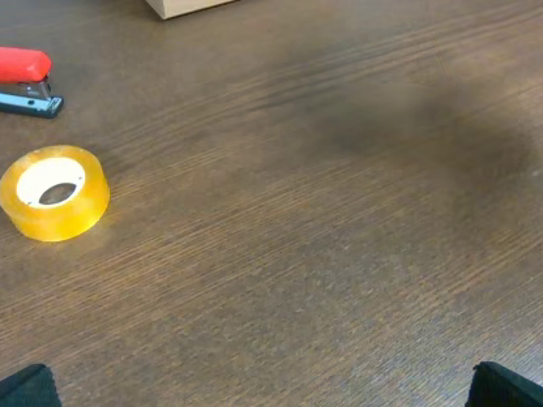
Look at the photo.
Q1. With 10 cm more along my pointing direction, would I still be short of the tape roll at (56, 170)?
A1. Yes.

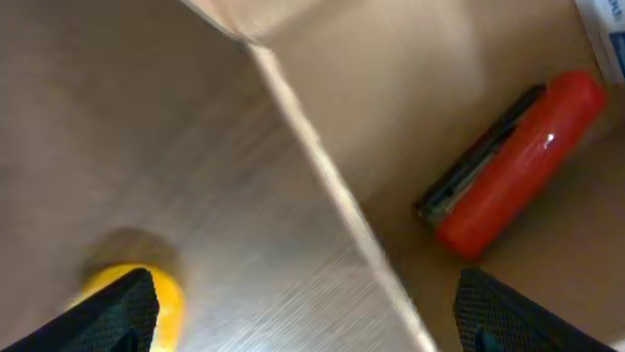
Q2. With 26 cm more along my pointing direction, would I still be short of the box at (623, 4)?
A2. No.

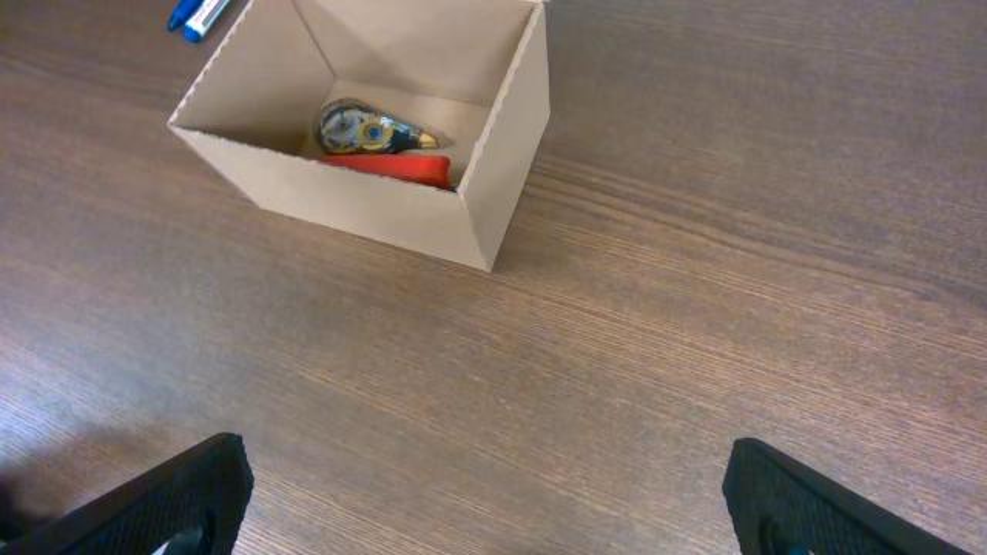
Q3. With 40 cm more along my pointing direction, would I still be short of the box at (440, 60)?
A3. No.

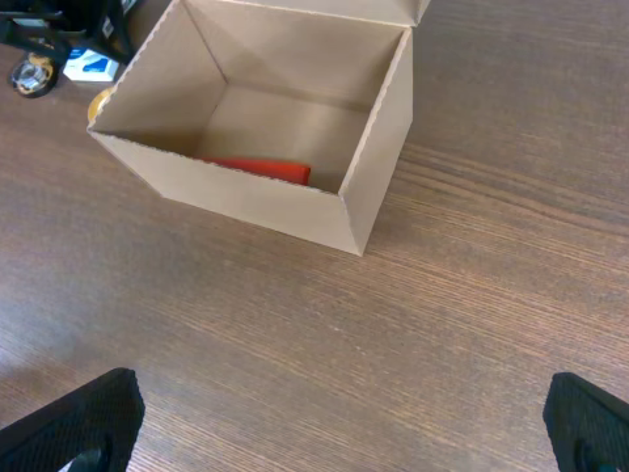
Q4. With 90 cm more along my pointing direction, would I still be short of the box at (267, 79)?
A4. No.

